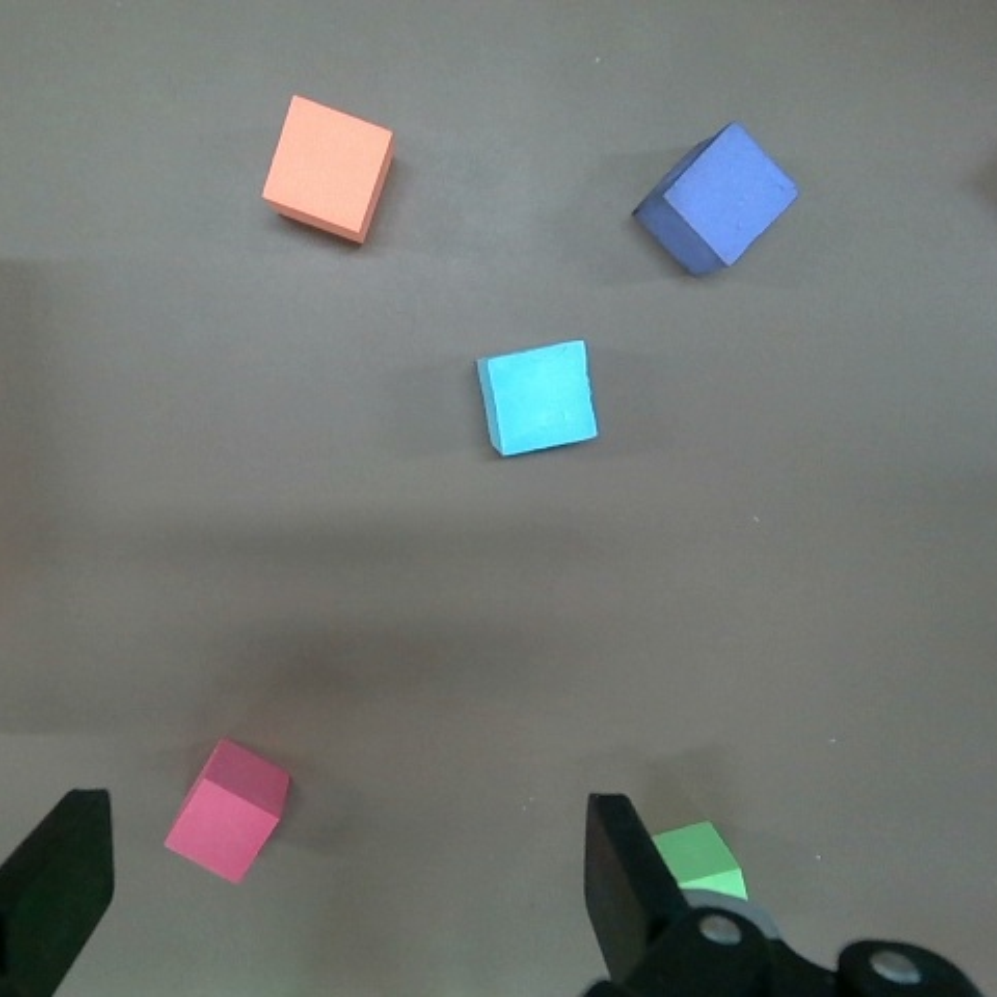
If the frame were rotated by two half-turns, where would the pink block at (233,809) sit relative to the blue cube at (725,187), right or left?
Left.
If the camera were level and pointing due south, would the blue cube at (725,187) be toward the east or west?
West.
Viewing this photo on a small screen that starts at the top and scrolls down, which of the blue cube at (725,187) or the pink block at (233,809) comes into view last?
The pink block.
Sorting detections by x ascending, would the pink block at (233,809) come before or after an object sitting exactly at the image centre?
Before.
